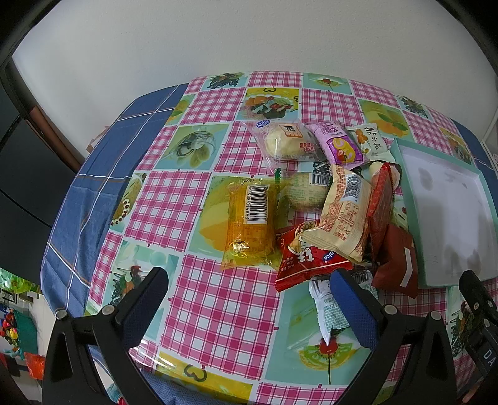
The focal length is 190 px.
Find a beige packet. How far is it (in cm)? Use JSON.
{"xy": [341, 232], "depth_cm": 15.0}
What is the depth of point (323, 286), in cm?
16.8
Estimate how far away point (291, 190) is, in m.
0.223
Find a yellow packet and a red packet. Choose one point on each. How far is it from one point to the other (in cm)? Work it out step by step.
Yellow packet: pixel (249, 245), depth ≈ 18.4 cm
Red packet: pixel (303, 260), depth ≈ 16.7 cm
Offset across the image ≈ 5.1 cm
Depth offset = 18.4 − 16.7 = 1.7 cm
Straight-line distance = √(offset across the image² + depth offset²) = √(5.1² + 1.7²) = 5.4 cm
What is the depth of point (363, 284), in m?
0.158
